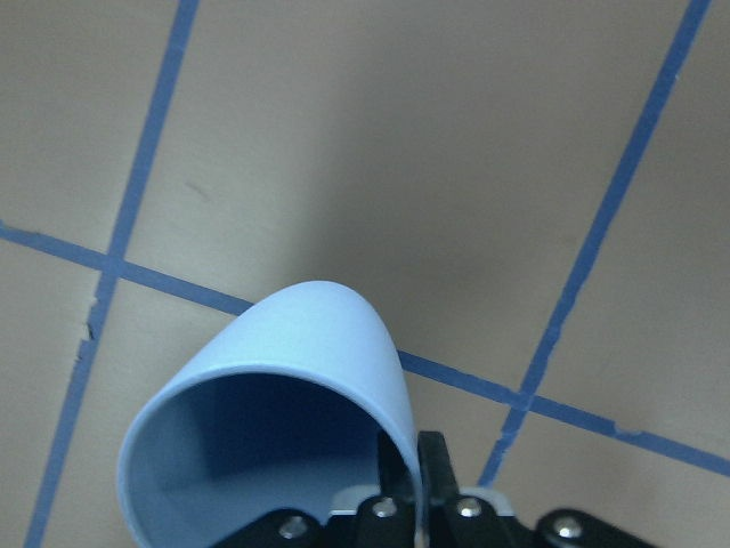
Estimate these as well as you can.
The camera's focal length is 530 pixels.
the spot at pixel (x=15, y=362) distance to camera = 30 centimetres
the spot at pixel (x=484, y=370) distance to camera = 29 centimetres
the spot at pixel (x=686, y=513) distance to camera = 30 centimetres
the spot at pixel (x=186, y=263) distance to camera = 29 centimetres
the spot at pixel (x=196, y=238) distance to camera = 28 centimetres
